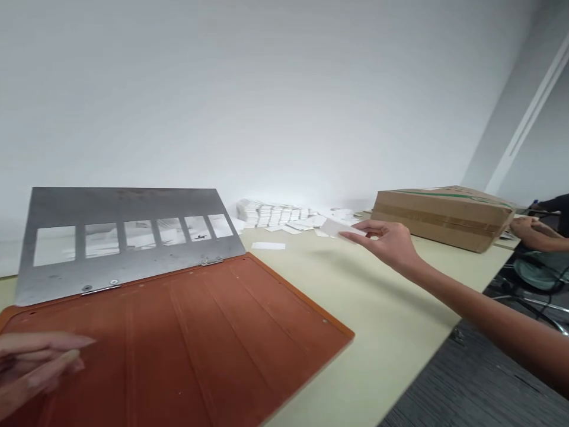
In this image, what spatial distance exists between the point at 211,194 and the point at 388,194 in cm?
61.7

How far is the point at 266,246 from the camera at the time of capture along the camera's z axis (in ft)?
1.577

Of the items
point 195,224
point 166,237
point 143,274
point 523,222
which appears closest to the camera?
point 143,274

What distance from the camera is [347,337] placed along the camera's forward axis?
21.6 cm

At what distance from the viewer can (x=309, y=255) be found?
0.437m

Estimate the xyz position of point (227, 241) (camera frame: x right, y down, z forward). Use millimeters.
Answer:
(-118, 77, 401)

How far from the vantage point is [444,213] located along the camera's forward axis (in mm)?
564

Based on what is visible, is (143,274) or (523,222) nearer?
(143,274)

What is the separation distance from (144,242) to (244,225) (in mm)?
254

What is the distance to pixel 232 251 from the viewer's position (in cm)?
39.2

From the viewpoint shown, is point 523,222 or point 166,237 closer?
point 166,237

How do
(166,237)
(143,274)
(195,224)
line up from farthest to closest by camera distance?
(195,224) → (166,237) → (143,274)

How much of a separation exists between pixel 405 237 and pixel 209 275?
12.81 inches

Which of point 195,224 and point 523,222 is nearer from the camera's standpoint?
point 195,224

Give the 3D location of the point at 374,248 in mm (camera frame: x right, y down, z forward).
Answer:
(139, 72, 279)

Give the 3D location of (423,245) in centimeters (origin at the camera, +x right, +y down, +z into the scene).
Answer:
(50.2, 15.3, 64.1)

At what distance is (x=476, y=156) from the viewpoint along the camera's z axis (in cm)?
158.5

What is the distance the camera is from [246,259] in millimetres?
385

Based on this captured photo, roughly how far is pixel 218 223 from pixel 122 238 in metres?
0.237

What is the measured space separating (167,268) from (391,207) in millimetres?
724

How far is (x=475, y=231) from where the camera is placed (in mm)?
514

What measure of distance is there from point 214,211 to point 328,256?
11.73 inches

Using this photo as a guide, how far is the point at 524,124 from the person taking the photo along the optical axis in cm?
137.1
